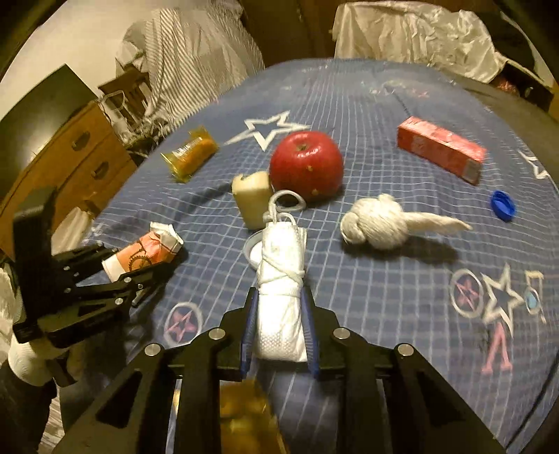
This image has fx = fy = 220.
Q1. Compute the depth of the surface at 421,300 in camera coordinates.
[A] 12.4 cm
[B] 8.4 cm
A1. A

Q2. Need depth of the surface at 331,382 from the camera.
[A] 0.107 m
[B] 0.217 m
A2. A

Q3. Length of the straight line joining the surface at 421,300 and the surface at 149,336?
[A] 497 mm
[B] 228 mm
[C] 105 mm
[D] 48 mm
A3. B

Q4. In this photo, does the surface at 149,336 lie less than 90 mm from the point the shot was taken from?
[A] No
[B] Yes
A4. A

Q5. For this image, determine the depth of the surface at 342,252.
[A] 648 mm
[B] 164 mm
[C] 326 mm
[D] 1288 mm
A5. B

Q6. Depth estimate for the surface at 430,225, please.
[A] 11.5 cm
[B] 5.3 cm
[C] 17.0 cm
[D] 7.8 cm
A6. A

